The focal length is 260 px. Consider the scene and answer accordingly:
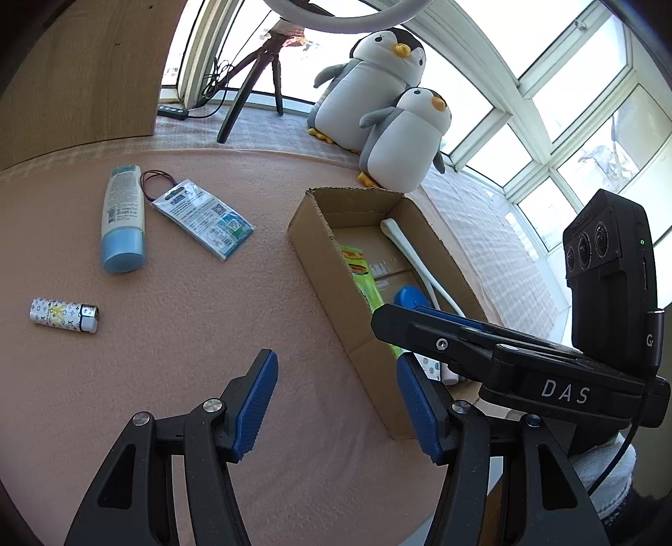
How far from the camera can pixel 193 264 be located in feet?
0.70

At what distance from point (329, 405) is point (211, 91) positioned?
1.611 ft

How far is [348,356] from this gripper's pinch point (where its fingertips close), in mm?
118

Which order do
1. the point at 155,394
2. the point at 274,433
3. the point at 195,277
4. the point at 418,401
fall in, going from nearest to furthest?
the point at 418,401 < the point at 155,394 < the point at 274,433 < the point at 195,277

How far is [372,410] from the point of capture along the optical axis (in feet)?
0.74

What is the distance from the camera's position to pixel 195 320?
19.1cm

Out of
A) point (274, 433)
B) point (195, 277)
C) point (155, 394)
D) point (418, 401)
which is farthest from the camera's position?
point (195, 277)

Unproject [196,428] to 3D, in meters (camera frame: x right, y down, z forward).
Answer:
(-0.044, 0.044, 0.063)

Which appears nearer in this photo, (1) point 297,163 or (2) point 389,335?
(2) point 389,335

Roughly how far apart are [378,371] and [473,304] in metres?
0.17

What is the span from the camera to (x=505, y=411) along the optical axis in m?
0.32

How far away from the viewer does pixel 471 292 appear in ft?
0.98

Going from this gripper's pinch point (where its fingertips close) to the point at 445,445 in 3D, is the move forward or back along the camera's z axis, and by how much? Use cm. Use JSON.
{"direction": "back", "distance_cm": 6.9}

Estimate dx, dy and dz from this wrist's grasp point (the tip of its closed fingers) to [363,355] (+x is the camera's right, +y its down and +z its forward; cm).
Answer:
(2.3, 2.5, 9.0)

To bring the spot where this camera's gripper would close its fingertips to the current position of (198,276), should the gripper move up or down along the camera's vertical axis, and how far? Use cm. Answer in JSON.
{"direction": "up", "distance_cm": 4.4}

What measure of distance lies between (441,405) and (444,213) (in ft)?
1.84

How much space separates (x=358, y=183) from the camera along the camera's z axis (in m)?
0.42

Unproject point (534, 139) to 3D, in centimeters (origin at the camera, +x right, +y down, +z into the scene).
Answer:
(86.8, -64.9, 74.8)

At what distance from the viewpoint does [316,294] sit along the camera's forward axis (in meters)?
0.26

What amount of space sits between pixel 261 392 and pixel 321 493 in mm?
144

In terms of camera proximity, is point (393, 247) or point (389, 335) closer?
point (389, 335)

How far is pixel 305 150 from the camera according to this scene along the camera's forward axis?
16.00 inches

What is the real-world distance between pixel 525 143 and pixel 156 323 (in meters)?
1.41

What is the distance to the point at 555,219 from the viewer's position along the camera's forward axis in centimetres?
108.7

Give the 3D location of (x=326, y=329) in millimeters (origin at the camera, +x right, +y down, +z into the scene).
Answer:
(-10, 41, 248)

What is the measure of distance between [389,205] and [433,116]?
0.18m

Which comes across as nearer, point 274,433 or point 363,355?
point 274,433
